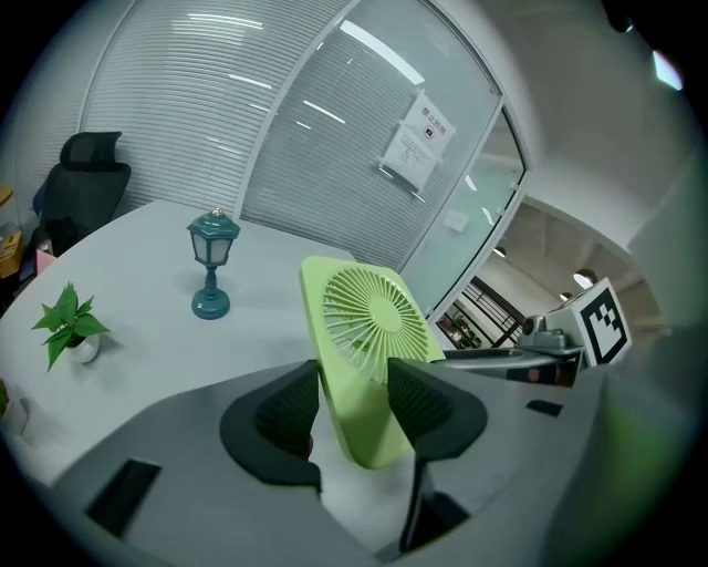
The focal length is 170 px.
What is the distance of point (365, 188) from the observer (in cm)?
77.7

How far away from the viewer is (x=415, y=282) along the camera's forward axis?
208.9 centimetres

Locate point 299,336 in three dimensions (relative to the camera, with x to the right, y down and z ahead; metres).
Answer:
(-0.106, 0.114, 0.323)

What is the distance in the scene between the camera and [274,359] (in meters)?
0.257

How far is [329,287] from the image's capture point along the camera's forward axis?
0.380 feet

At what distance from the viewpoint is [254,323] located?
0.962 ft

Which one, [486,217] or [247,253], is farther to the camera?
[486,217]

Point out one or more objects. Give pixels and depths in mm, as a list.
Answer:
- fan (372, 331): 112 mm

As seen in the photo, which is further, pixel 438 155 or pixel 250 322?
pixel 438 155

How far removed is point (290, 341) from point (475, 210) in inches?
84.34

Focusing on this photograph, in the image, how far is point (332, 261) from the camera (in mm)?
127

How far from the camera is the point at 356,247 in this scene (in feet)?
3.150

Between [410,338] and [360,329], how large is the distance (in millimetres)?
44

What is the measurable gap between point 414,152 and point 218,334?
1058mm

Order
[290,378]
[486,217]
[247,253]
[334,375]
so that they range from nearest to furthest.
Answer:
[290,378] → [334,375] → [247,253] → [486,217]

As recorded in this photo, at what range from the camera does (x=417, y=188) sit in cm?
85.9

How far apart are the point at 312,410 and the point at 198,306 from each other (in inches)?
11.51

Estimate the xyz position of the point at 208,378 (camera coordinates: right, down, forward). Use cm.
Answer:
(-20.3, 14.0, 17.4)
